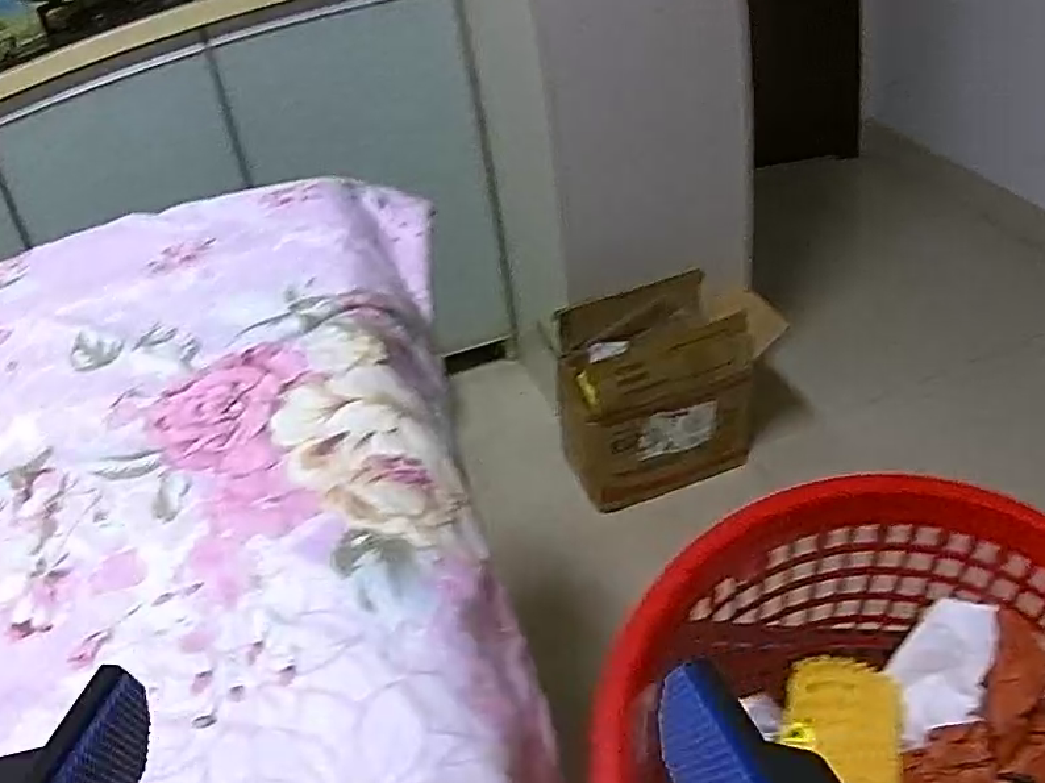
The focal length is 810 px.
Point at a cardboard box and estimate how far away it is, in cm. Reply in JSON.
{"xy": [657, 369], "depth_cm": 104.7}
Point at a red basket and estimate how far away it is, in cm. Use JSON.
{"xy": [832, 563], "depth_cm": 26.3}
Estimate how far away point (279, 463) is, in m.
0.291
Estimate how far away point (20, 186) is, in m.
1.075
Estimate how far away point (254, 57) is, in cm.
105.8
